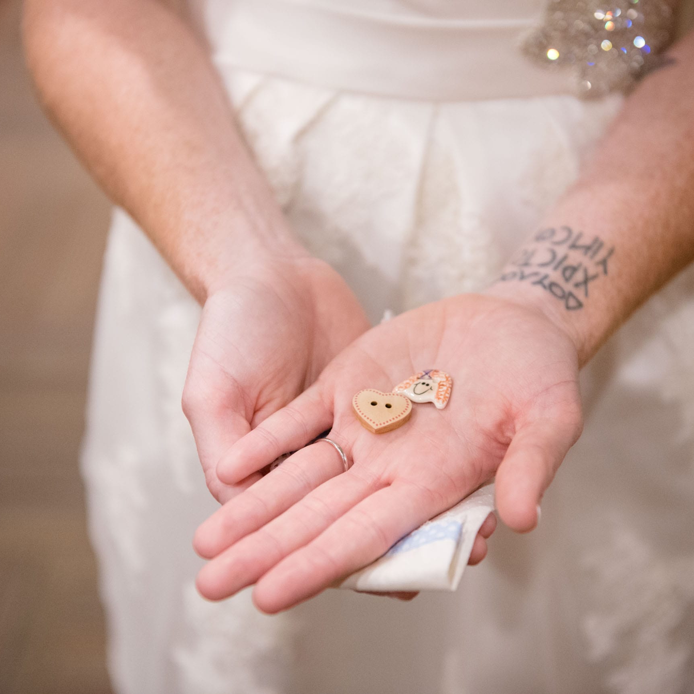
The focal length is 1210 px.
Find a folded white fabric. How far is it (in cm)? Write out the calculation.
Pixel: (429, 550)
Edges: (343, 588), (493, 506)
Size in the image = sqrt((493 - 343)^2 + (588 - 506)^2) = 171 px
True size ≈ 6.0 cm
Distance from the camera = focal length * true size / size in the image = 1210 * 6.0 / 171 = 42.5 cm
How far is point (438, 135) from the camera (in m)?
0.564
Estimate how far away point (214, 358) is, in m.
0.461
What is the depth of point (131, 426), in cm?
63.0
